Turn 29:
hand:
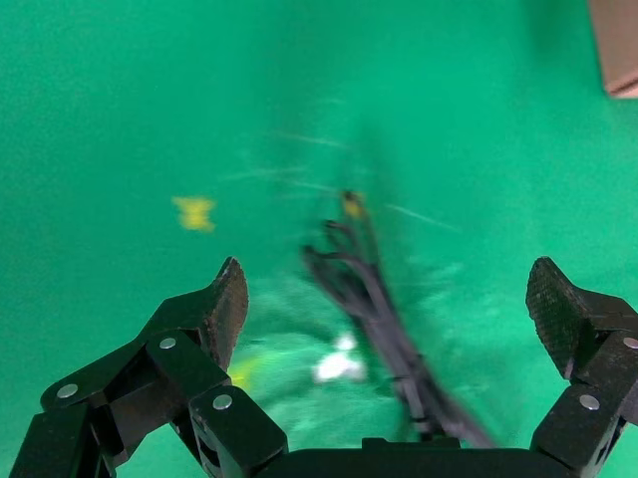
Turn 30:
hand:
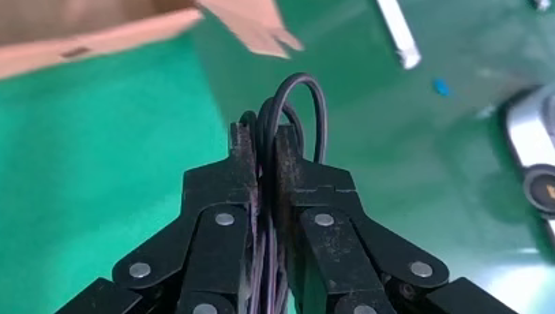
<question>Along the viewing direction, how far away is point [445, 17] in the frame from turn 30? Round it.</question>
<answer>~74 inches</answer>
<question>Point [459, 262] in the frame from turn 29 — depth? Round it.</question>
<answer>~8 inches</answer>
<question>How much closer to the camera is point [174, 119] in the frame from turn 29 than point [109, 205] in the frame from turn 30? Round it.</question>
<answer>8 inches</answer>
